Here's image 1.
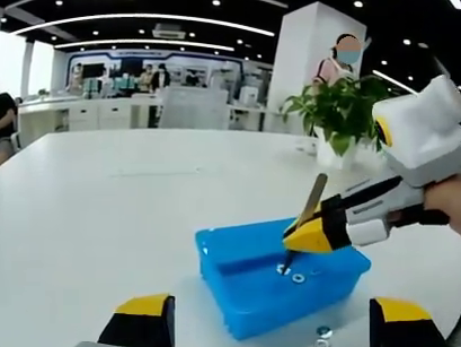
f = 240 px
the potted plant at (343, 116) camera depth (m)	0.63
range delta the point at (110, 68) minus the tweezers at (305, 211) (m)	4.12
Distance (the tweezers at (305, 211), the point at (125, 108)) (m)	2.52
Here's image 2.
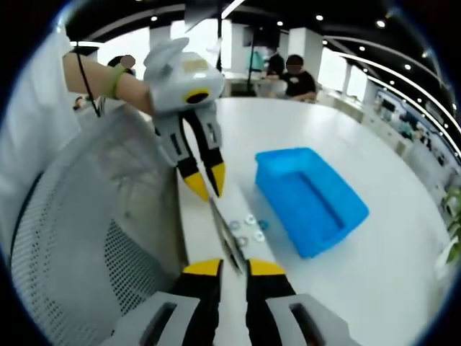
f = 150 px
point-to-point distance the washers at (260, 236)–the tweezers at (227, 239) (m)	0.04
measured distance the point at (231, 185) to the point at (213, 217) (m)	0.07
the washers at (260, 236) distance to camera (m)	0.19
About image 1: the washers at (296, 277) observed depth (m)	0.27
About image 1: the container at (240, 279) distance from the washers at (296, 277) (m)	0.07
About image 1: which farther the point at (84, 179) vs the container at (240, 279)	point at (84, 179)
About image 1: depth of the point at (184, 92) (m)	1.65
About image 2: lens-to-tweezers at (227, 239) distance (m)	0.19
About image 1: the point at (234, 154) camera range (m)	0.79
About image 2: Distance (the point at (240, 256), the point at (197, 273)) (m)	0.10
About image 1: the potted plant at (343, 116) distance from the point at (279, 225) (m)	0.49
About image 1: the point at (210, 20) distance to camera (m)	3.87
